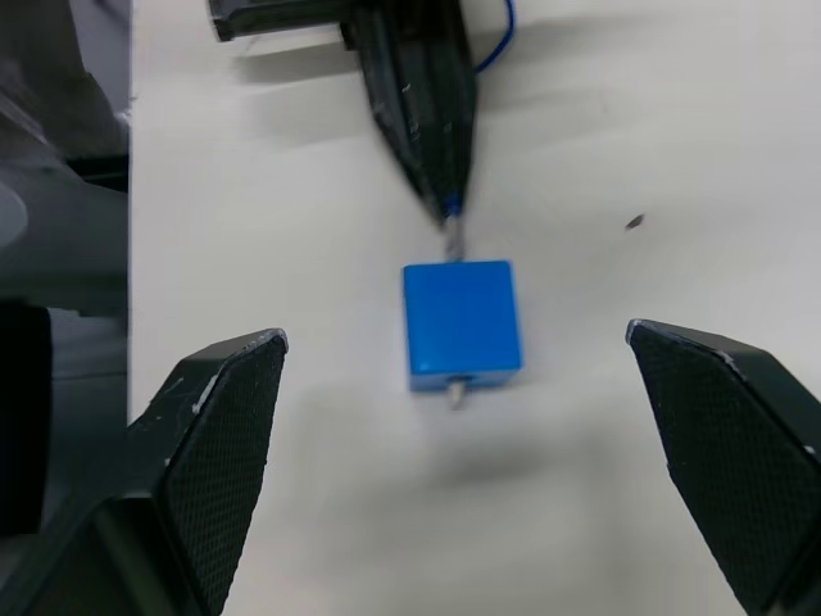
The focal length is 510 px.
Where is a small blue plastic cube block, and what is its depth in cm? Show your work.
Location: (459, 304)
Edges: (407, 329), (516, 320)
Apparent size = sqrt((516 - 407)**2 + (329 - 320)**2) = 109 px
Physical size ~ 2.7 cm
Distance = focal length * physical size / apparent size = 510 * 2.7 / 109 = 12.6 cm
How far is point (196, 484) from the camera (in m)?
0.06
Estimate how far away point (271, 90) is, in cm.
18.1
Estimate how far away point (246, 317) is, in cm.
14.9
